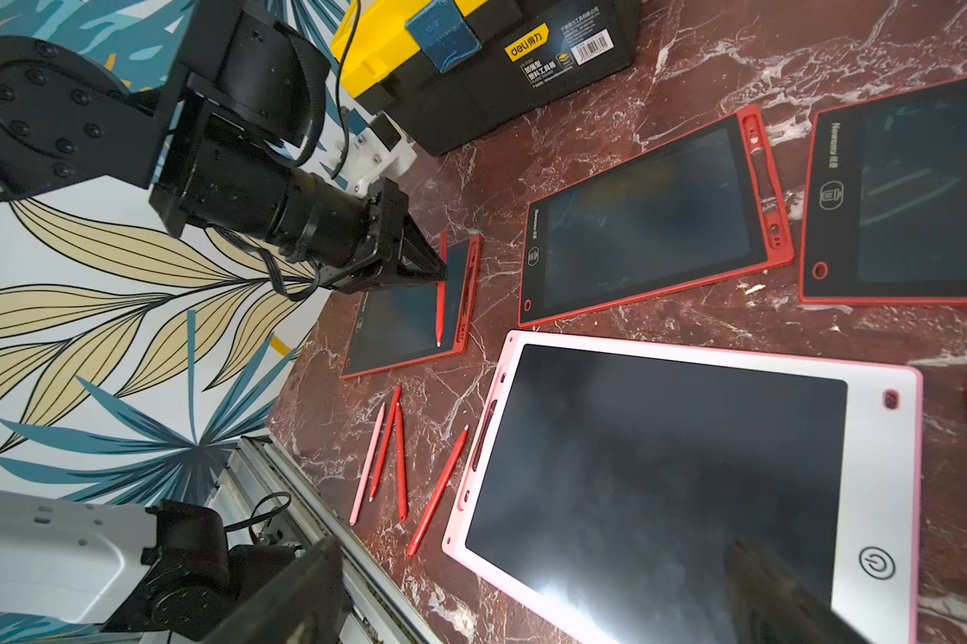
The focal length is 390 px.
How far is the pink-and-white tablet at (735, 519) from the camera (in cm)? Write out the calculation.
Actual size ≈ 28.9 cm
Edges: (457, 495), (917, 536)
Size in the image = √((917 − 457)² + (536 − 495)²) = 462 px
Distance = focal length × actual size ÷ size in the image = 390 × 28.9 ÷ 462 = 24.4 cm
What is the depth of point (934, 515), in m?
0.180
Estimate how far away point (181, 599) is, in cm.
30.4
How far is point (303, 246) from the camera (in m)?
0.279
